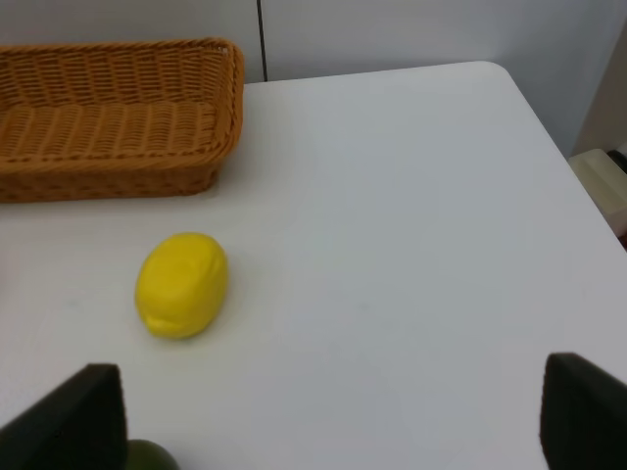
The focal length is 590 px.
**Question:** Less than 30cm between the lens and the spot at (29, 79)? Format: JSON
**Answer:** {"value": false}

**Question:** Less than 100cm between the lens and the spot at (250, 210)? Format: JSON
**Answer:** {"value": true}

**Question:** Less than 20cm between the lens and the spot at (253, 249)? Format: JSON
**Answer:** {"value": false}

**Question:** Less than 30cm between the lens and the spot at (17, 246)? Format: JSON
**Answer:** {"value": false}

